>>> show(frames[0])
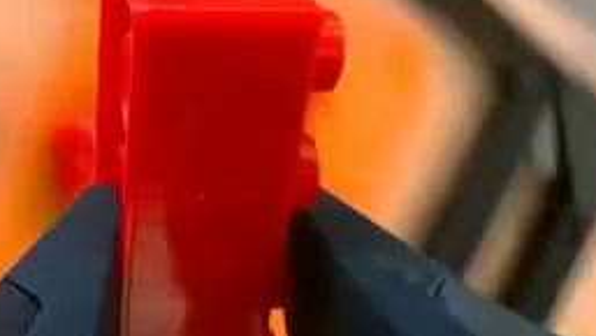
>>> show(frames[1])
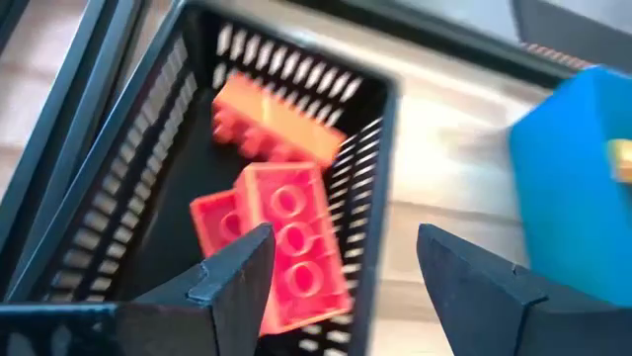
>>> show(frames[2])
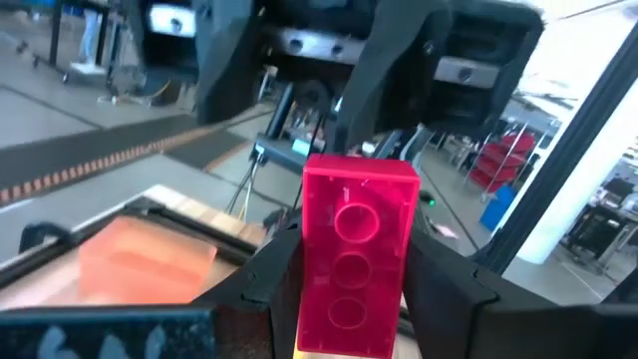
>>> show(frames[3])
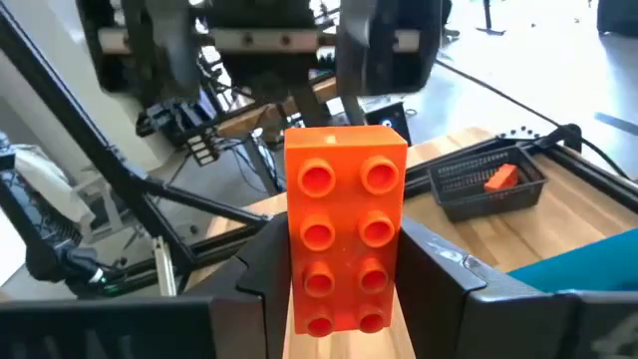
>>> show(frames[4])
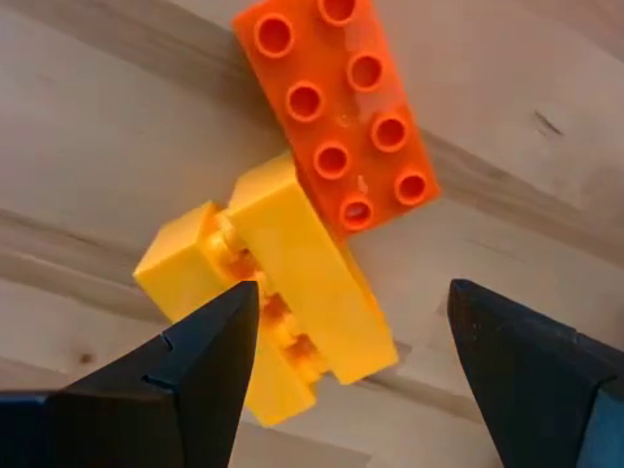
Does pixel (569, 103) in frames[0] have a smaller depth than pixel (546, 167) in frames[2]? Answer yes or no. yes
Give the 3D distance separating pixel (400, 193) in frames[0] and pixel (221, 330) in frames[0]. 27.8 cm
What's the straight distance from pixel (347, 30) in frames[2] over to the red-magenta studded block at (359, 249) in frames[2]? 10.7 cm
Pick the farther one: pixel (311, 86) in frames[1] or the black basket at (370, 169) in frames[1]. pixel (311, 86) in frames[1]
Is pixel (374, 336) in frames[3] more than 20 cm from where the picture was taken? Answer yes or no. yes
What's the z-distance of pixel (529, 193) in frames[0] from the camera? 38.4 cm
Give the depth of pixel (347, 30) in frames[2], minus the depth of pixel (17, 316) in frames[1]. 11.6 cm
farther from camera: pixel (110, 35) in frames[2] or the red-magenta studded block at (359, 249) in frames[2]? pixel (110, 35) in frames[2]
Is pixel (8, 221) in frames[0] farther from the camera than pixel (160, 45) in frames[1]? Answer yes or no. yes
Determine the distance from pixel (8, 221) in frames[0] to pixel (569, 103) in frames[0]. 26.5 cm
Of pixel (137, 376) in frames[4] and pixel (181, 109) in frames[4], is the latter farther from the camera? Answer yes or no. yes
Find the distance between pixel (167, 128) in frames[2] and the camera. 355.2 cm
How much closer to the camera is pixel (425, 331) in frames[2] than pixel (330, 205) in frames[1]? 10.1 cm
